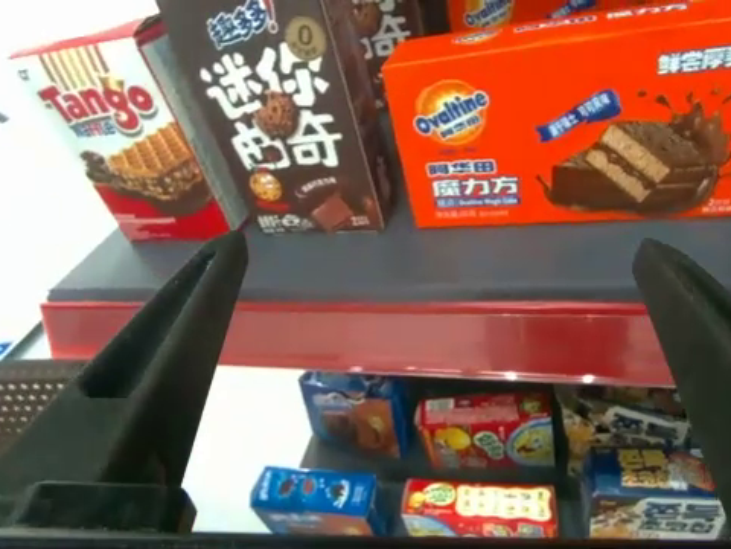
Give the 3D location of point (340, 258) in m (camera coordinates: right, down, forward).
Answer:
(-0.014, -0.010, 0.302)

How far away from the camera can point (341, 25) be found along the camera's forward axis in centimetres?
25.5

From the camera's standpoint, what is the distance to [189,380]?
0.097m

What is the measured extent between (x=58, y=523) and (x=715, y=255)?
0.866ft

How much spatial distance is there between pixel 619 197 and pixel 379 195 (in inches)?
5.29

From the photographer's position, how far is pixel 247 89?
278 millimetres

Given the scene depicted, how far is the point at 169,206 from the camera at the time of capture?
0.350 m

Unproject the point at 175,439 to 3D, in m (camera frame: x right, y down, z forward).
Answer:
(-0.034, 0.030, 0.091)

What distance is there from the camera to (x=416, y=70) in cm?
24.7

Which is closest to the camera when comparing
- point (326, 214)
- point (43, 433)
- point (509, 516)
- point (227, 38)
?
point (43, 433)

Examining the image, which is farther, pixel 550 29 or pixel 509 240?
pixel 509 240

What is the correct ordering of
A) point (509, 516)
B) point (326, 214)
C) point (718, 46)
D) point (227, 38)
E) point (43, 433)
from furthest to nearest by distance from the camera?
point (509, 516) → point (326, 214) → point (227, 38) → point (718, 46) → point (43, 433)

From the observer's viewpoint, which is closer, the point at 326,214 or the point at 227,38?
the point at 227,38

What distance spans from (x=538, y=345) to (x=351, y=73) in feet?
0.560

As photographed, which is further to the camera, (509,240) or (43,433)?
(509,240)

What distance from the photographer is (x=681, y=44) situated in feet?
0.663

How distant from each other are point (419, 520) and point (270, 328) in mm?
326

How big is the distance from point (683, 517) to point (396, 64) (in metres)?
0.428

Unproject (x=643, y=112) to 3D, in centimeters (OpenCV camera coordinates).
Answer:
(13.0, -7.6, 22.4)

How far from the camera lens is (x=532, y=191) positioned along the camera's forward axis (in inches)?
10.59

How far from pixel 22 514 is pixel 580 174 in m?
0.260

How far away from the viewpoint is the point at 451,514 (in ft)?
1.627

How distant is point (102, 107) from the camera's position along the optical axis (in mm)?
306
